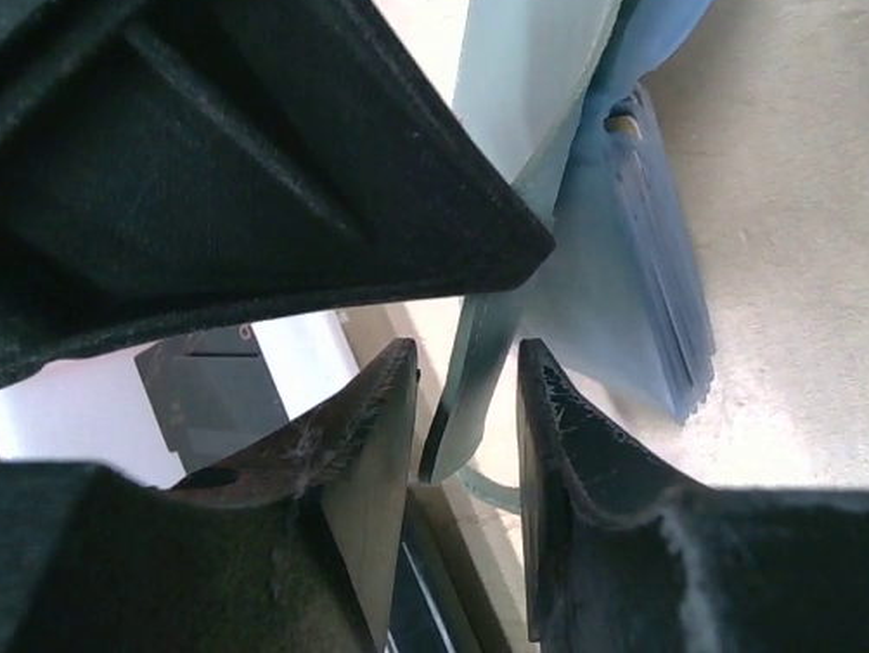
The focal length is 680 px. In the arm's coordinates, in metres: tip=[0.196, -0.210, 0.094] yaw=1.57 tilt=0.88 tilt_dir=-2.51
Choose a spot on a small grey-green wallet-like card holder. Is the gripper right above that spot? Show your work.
Small grey-green wallet-like card holder: pixel (570, 123)
Going straight down, the gripper lands at: (627, 289)
Offset right in the picture ≈ 0.019 m (measured parallel to the ground, though from here the point appears left of the landing spot)
Offset up in the picture ≈ 0.050 m
Picture right, in the arm's axes = (cos(yaw), sin(yaw)) = (cos(1.57), sin(1.57)) = (0.001, 1.000)
Picture up, in the arm's axes = (-sin(yaw), cos(yaw)) = (-1.000, 0.001)
Move = offset right × picture right + offset up × picture up = 0.019 × (0.001, 1.000) + 0.050 × (-1.000, 0.001) = (-0.050, 0.019) m
Goal = tip + move = (0.196, -0.210) + (-0.050, 0.019) = (0.146, -0.191) m
Distance to move = √((-0.050)² + 0.019²) = 0.053 m
Lined up (within 0.02 m)? 0.053 ≥ 0.02, so no
